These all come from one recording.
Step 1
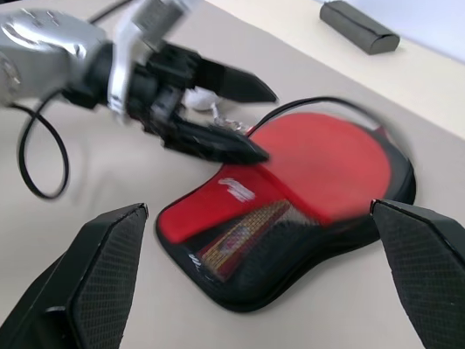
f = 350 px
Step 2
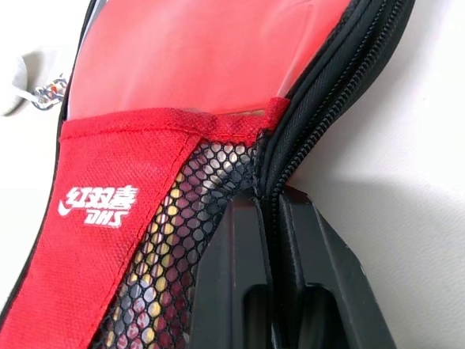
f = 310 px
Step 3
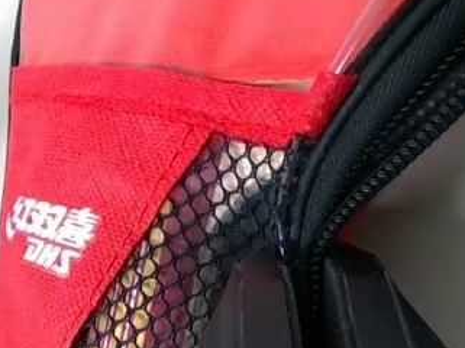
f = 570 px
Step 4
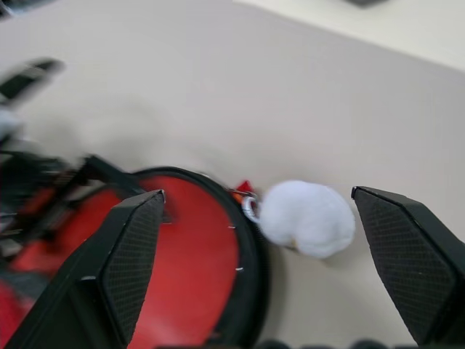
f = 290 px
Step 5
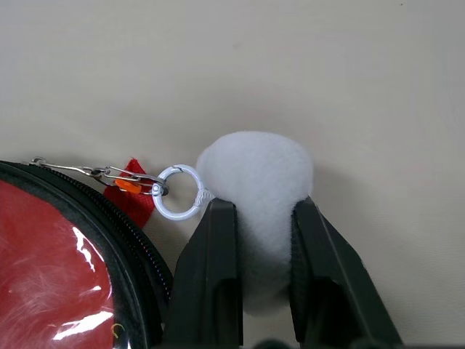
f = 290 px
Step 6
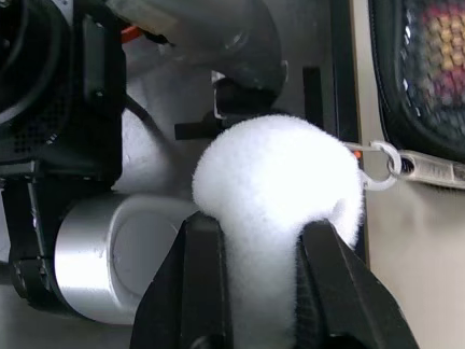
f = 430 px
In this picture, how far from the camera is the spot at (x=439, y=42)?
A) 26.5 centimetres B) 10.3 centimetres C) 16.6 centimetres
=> C) 16.6 centimetres
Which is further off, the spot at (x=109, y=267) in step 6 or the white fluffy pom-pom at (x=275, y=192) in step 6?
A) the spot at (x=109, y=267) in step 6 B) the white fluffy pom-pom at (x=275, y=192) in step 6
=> A) the spot at (x=109, y=267) in step 6
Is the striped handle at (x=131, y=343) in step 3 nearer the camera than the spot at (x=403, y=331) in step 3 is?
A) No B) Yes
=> A) No
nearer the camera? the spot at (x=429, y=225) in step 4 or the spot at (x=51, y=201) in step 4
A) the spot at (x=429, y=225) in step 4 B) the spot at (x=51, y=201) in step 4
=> A) the spot at (x=429, y=225) in step 4
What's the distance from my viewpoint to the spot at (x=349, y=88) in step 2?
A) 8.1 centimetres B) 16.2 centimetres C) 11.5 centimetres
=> A) 8.1 centimetres
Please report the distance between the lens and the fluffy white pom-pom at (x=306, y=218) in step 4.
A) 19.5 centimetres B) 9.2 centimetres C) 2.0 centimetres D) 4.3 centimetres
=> A) 19.5 centimetres
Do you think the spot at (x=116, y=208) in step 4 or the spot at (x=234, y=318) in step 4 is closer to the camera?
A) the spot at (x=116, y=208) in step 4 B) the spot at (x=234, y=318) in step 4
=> A) the spot at (x=116, y=208) in step 4
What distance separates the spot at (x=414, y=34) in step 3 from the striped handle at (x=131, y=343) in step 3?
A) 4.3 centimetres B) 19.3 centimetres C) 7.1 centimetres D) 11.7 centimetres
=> C) 7.1 centimetres
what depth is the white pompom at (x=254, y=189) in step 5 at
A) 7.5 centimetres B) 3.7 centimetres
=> A) 7.5 centimetres
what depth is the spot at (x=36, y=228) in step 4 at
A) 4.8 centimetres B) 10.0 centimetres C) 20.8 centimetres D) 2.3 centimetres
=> C) 20.8 centimetres
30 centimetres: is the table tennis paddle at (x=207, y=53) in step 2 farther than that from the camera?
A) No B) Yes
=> A) No
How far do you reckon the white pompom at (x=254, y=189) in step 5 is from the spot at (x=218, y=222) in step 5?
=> 1.4 centimetres
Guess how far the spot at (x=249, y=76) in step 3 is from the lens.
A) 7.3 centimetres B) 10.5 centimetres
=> B) 10.5 centimetres
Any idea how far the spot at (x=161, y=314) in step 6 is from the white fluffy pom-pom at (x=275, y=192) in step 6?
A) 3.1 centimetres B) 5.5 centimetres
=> A) 3.1 centimetres
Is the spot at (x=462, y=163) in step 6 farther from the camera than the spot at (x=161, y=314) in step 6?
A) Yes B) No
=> A) Yes
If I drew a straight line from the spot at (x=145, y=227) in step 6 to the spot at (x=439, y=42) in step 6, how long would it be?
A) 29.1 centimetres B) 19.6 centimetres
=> B) 19.6 centimetres
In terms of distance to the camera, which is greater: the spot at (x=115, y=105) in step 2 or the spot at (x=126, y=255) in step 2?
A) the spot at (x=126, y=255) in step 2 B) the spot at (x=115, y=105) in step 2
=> B) the spot at (x=115, y=105) in step 2
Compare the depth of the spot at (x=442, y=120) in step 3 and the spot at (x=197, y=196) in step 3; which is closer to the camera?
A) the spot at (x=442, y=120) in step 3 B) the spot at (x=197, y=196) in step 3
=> A) the spot at (x=442, y=120) in step 3
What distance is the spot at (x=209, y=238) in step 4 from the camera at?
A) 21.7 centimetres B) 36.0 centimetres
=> A) 21.7 centimetres
